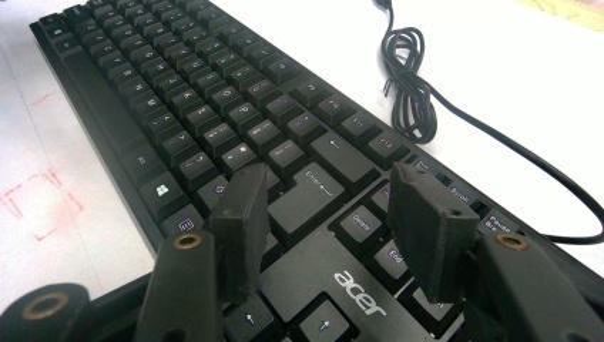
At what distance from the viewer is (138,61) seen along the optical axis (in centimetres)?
20.5

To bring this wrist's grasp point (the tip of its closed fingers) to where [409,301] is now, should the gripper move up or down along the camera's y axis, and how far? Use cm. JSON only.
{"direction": "down", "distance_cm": 4.2}

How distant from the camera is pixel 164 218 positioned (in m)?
0.14

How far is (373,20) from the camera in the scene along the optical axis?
271 millimetres

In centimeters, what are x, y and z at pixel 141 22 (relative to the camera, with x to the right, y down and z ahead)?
(-12.1, -11.3, 23.3)

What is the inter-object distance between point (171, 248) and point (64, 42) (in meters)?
0.24

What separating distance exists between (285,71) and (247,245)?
14.1 centimetres

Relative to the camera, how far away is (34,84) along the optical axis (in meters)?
0.22

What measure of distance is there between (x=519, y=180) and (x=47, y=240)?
0.25 metres

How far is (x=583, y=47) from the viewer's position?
24.7 cm

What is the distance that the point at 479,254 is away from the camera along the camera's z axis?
0.07 metres

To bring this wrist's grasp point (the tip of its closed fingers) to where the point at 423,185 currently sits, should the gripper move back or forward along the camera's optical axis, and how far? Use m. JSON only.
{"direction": "back", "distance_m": 0.031}

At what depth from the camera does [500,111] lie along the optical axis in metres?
0.20

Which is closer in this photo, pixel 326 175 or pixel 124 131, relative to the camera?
pixel 326 175

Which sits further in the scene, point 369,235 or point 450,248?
point 369,235

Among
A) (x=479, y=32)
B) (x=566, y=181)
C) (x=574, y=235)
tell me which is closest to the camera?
(x=566, y=181)

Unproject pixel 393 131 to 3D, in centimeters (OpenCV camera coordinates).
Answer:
(4.8, -2.0, 16.2)

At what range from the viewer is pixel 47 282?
0.14 m

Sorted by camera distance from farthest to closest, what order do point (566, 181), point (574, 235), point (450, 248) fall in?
point (574, 235) → point (566, 181) → point (450, 248)

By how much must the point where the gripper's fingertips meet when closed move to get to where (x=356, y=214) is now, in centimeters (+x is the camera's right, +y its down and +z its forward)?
(1.5, 1.2, 2.0)

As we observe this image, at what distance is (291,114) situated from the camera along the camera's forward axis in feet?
0.56

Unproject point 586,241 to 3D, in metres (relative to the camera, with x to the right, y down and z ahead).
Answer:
(0.118, 0.030, 0.128)

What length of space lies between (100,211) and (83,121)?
60 mm

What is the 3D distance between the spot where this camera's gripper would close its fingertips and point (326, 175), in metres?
0.03

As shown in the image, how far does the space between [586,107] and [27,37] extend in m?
0.43

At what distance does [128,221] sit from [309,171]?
9.6 cm
